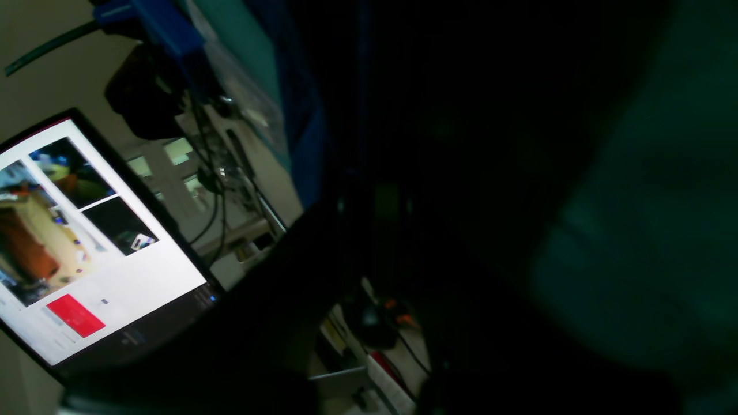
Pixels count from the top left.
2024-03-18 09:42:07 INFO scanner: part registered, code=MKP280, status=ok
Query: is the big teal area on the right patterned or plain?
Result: it looks plain, with no clear pattern on it.
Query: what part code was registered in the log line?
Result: MKP280
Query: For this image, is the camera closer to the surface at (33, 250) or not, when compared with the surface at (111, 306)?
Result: Yep.
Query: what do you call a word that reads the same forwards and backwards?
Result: a palindrome
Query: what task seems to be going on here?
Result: can't tell, the view is mostly dark and blocked
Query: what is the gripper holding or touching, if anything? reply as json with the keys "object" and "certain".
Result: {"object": null, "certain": false}
